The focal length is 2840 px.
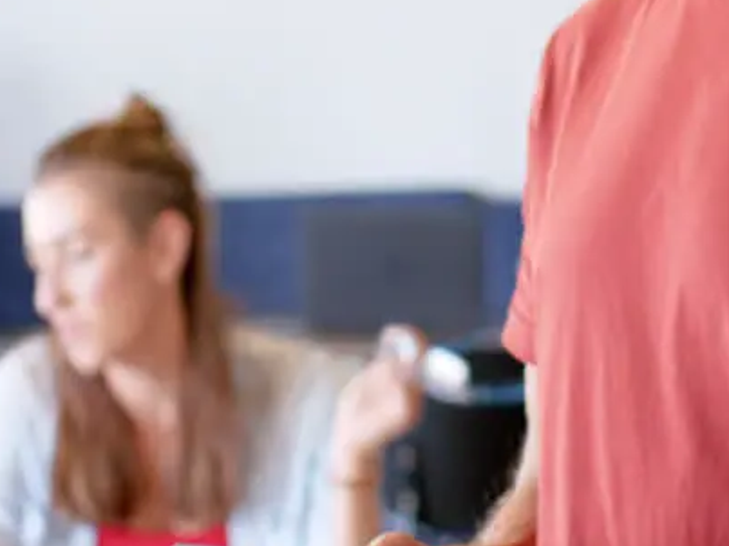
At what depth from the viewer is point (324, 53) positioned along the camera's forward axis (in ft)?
25.3

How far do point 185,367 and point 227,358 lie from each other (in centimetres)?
6

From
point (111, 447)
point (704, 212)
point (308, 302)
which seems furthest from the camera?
point (308, 302)

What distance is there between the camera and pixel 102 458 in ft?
11.8

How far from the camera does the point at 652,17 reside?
5.81ft

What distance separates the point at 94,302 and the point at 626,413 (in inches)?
79.8

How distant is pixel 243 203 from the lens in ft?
25.4

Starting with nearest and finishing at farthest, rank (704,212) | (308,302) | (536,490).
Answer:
(704,212) → (536,490) → (308,302)

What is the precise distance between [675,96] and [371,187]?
19.9 ft

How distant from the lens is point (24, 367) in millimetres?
3697

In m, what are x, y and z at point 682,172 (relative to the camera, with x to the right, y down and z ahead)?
(0.18, -0.06, 1.65)

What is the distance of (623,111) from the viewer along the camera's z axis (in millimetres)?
1730

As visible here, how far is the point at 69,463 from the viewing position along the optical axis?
11.8 feet

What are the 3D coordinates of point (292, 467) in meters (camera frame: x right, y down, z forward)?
(-0.09, 0.25, 3.67)

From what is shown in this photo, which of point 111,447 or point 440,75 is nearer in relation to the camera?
point 111,447

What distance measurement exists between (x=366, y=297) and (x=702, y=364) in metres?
5.59

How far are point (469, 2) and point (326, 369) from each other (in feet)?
13.2

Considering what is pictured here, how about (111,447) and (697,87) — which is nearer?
(697,87)

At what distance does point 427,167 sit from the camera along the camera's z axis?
25.4 feet

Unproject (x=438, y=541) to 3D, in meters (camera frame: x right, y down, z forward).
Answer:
(0.15, 0.53, 5.65)

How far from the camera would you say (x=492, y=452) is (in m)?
5.14

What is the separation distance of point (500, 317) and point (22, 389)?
12.4 feet

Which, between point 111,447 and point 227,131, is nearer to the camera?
point 111,447
